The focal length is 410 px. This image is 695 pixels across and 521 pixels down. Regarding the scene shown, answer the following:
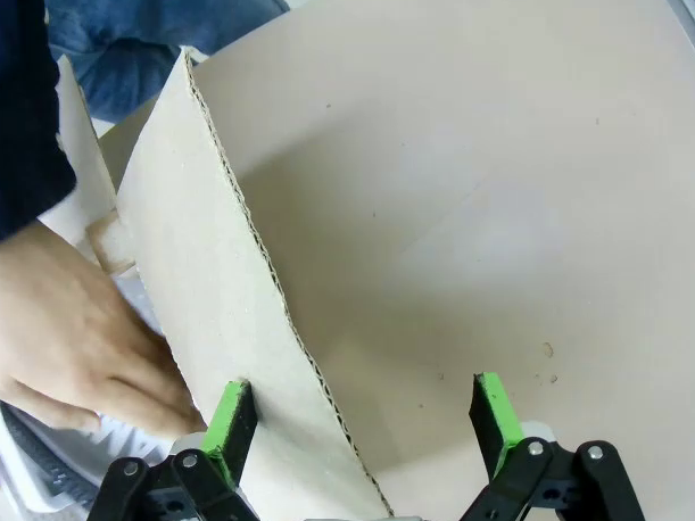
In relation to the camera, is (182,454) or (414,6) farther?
(414,6)

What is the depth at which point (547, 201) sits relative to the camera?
0.822ft

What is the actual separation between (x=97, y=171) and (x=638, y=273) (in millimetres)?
362

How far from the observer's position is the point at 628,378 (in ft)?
0.782

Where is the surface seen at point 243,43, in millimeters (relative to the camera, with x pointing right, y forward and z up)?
(-85, 301, 179)

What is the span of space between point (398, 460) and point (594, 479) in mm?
224

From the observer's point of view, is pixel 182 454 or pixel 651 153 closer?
pixel 182 454

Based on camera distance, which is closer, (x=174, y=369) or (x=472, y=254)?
(x=174, y=369)

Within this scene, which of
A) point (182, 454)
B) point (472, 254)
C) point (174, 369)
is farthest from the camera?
point (472, 254)

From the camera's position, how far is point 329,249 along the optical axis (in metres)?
0.289

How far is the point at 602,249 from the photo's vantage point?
24.2 centimetres

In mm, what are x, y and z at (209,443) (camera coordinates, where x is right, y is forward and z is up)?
(-42, 111, -55)

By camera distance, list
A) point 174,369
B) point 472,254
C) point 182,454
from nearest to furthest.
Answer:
point 182,454 → point 174,369 → point 472,254

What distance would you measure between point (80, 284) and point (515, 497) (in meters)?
0.202

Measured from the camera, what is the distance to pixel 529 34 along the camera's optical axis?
246mm

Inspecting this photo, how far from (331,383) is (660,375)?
9.80 inches

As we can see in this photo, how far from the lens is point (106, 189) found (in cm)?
22.0

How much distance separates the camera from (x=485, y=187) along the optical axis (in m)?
0.261

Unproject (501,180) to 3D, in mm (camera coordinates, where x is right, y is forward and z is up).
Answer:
(102, 258, 54)

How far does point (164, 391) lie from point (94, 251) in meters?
0.090

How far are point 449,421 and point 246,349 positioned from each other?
18.6cm

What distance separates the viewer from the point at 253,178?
30.2 cm

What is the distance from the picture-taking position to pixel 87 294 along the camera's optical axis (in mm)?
177
